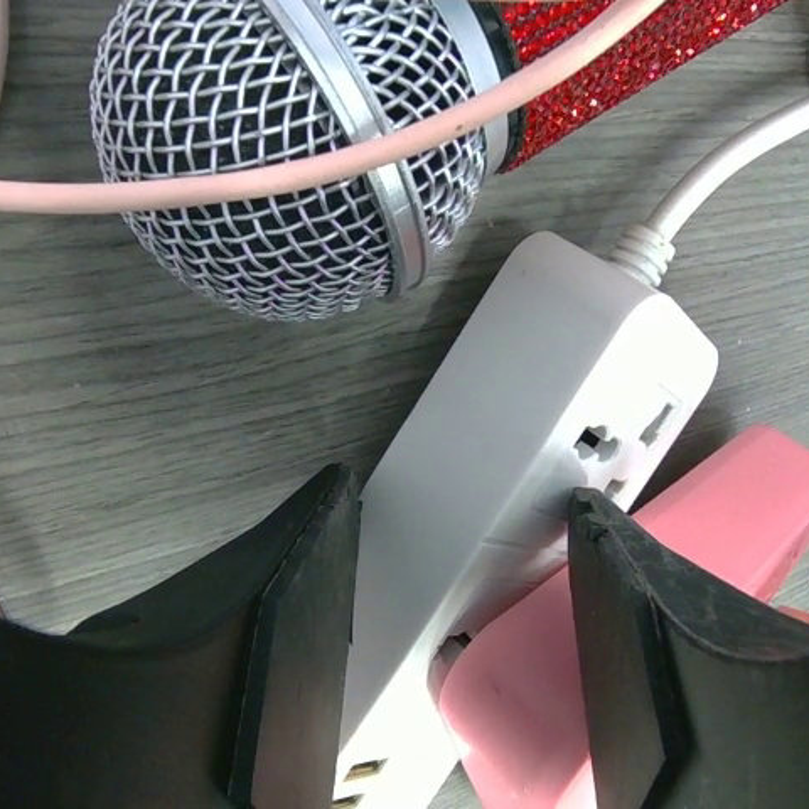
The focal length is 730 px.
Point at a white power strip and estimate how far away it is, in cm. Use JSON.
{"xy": [563, 395], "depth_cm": 13.3}
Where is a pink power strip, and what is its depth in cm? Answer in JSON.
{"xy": [737, 518], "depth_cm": 18.3}
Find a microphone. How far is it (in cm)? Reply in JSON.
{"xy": [236, 83], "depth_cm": 8.0}
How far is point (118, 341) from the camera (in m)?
0.12
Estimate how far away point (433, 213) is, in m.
0.10
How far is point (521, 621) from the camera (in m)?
0.14
